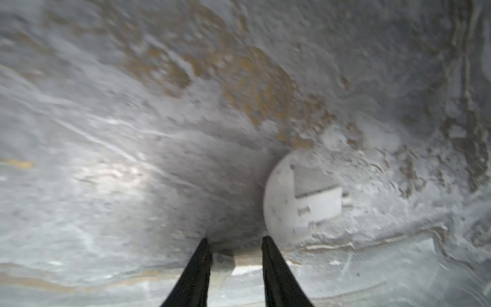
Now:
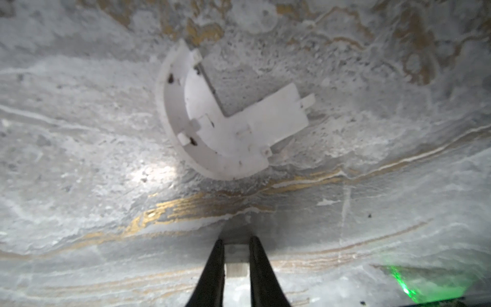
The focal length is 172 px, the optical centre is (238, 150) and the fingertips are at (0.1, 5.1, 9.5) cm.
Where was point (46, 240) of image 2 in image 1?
[100, 274]
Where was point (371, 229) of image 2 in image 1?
[356, 284]
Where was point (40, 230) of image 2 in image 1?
[99, 264]
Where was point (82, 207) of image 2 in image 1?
[154, 247]
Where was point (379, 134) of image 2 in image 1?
[377, 222]
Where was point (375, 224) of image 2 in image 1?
[359, 281]
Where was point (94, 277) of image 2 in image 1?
out of view
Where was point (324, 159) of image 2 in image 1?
[343, 234]
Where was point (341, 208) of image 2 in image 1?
[343, 267]
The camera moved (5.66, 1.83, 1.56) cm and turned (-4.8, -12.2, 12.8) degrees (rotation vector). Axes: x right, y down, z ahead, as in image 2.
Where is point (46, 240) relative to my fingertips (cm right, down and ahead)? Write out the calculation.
In image 1: (100, 274)
Lens distortion: small
Without the rotation = (100, 274) rotated by (4.8, 12.2, -12.8) degrees = (180, 260)
Shift in x = 180 - 46 = 134 px
Pixels from centre = 180 - 238 = -58 px
Depth = (focal length * move right - pixels from centre * move ahead) / shift = (172 * 5.66 - (-58) * 1.56) / 134 = (973.52 - (-90.48)) / 134 = 1064 / 134 = 7.9 cm
Right of the camera ≈ -8.9 cm
Down from the camera ≈ 3.9 cm
From the fingertips = (right, down, depth) - fingertips = (-8.9, 3.9, 7.9) - (0.1, 5.1, 9.5) = (-9.0, -1.2, -1.6) cm
Between the fingers? no
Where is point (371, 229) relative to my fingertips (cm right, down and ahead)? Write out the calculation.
In image 1: (356, 284)
Lens distortion: small
Without the rotation = (356, 284) rotated by (4.8, 12.2, -12.8) degrees = (442, 250)
Shift in x = 442 - 371 = 71 px
Pixels from centre = 442 - 238 = 204 px
Depth = (focal length * move right - pixels from centre * move ahead) / shift = (172 * 5.66 - 204 * 1.56) / 71 = (973.52 - 318.24) / 71 = 655.28 / 71 = 9.2 cm
Right of the camera ≈ 7.2 cm
Down from the camera ≈ 4.0 cm
From the fingertips = (right, down, depth) - fingertips = (7.2, 4.0, 9.2) - (0.1, 5.1, 9.5) = (7.1, -1.1, -0.3) cm
Between the fingers? no
